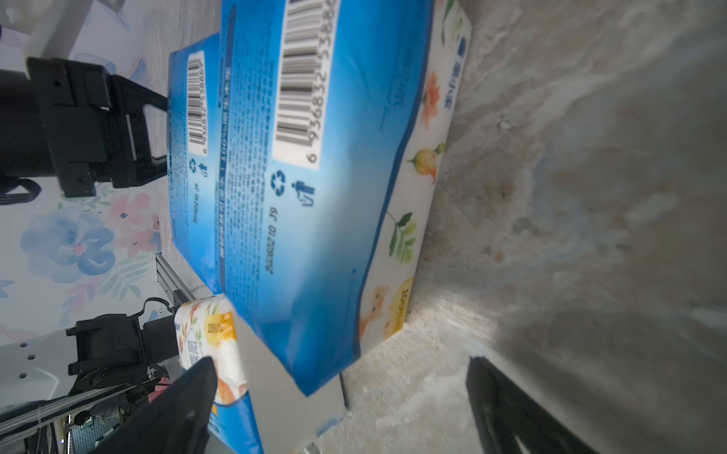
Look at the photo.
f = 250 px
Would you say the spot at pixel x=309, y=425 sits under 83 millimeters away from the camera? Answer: nope
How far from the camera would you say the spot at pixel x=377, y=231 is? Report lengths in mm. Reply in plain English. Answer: 94 millimeters, roughly.
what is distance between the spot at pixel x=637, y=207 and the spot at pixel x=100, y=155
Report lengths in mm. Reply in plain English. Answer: They're about 254 millimeters apart.
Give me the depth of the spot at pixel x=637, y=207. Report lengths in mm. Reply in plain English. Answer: I'd say 78 millimeters.
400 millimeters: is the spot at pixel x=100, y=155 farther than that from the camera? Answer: nope
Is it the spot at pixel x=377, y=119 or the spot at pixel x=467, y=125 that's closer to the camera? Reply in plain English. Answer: Closer: the spot at pixel x=377, y=119
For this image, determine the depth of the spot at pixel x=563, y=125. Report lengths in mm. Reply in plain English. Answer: 88 millimeters.
